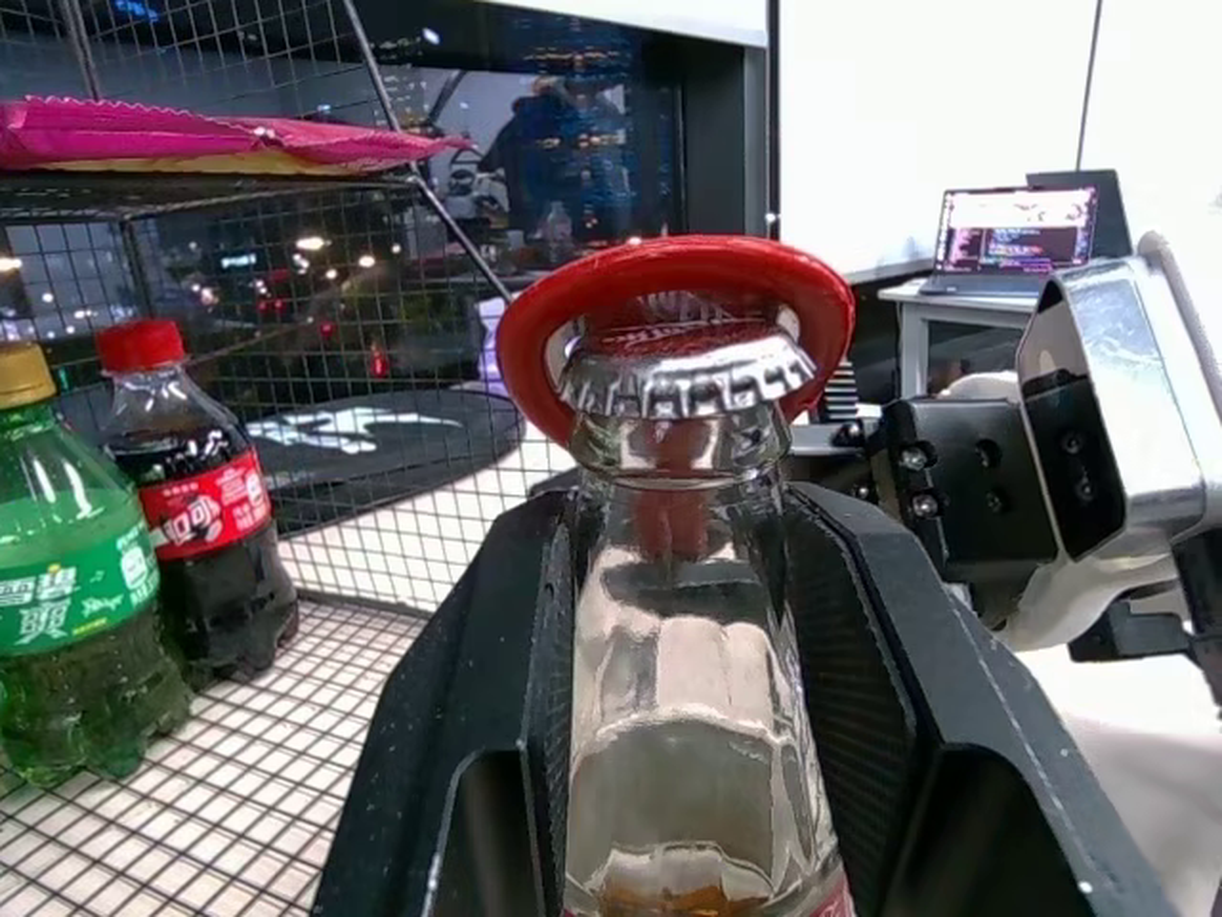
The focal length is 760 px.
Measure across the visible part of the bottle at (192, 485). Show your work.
Actual span ≈ 16.9 cm
Edges: (134, 321), (259, 671)
Span in the image = √((259 - 134)² + (671 - 321)²) = 372 px
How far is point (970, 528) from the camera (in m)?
0.14
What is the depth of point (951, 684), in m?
0.06
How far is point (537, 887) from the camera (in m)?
0.06
